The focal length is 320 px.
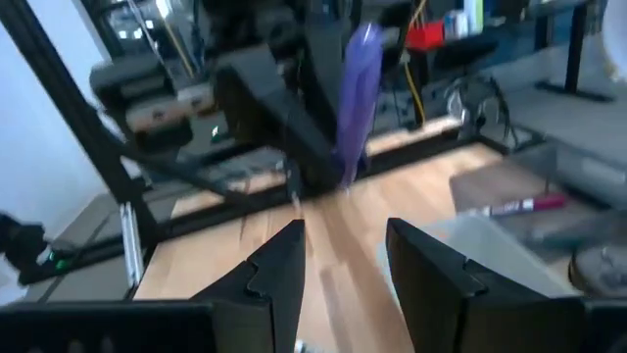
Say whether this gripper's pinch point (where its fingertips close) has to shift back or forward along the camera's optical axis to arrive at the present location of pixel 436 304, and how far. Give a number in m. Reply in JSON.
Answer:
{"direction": "back", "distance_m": 0.040}

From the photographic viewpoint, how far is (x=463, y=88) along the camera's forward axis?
2.021 meters

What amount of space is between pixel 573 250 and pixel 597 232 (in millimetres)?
33

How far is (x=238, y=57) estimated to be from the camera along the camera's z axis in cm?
15.5

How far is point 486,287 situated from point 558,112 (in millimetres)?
3173

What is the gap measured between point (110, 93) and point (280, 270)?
132 millimetres

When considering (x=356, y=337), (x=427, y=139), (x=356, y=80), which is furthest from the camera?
(x=427, y=139)

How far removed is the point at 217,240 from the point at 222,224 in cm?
5.6

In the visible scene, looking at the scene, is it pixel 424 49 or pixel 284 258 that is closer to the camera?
pixel 284 258

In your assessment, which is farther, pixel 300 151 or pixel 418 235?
pixel 300 151

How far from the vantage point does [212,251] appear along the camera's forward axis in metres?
0.597

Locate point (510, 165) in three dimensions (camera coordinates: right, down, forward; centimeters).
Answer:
(29.1, -1.7, 47.5)

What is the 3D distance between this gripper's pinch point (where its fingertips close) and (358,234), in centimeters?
43.4

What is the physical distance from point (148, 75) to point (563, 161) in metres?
0.564

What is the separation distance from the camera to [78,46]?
10.018 feet

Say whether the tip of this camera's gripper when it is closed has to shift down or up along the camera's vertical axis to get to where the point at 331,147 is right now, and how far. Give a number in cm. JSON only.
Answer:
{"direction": "up", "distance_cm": 3.2}

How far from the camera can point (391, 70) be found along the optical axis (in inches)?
8.98

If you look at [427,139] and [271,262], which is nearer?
[271,262]

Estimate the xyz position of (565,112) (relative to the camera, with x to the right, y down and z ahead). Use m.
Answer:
(1.978, -0.515, 2.508)

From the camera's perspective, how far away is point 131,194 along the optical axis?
612 millimetres

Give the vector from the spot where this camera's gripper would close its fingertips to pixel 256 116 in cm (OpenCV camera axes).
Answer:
(-4.3, -5.0, 5.5)

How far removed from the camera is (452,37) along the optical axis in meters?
2.123

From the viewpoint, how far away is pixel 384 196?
0.611 metres

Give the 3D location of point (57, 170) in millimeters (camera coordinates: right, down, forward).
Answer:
(-2503, -63, 3004)

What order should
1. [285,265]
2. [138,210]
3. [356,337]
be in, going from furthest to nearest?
1. [138,210]
2. [356,337]
3. [285,265]

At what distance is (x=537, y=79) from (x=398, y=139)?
10.690 ft

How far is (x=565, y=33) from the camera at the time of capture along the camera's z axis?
3.513 metres
